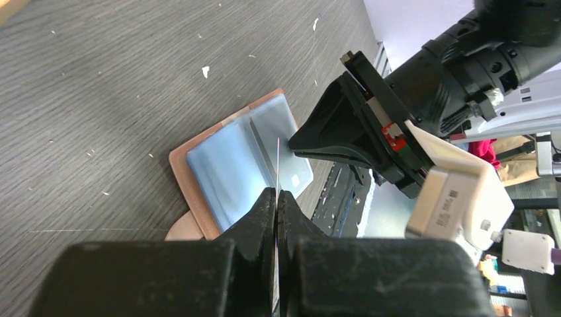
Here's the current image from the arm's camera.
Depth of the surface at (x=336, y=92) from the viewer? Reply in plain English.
Along the camera's viewing axis, the surface at (x=336, y=92) is 0.239m out.
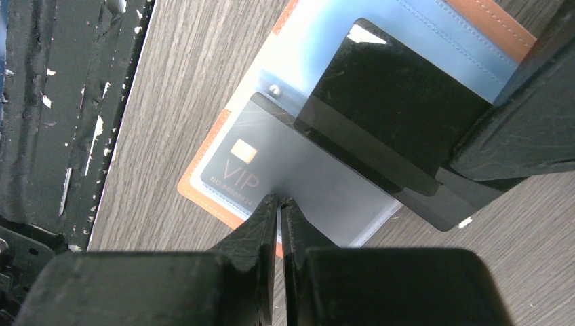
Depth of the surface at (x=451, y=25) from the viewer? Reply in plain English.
Along the camera's viewing axis, the surface at (x=451, y=25) is 0.114m out.
